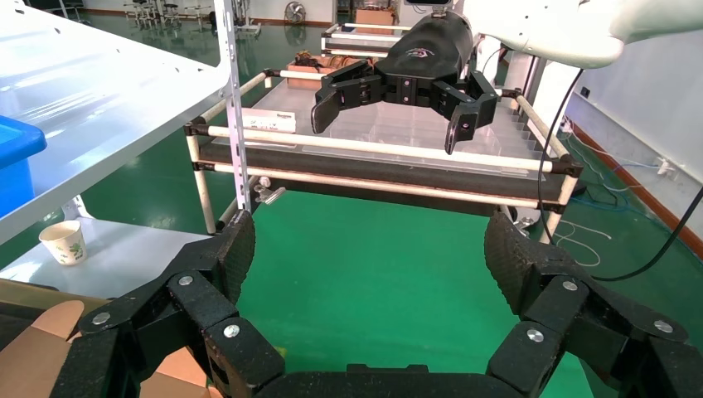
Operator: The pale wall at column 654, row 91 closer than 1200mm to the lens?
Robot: no
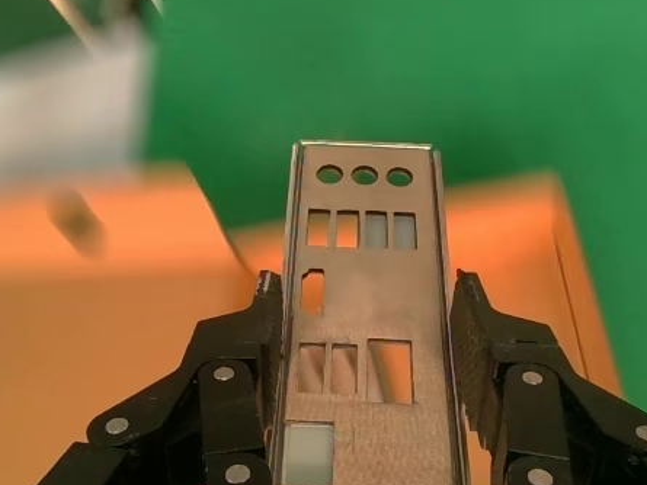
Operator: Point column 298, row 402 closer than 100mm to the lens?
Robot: no
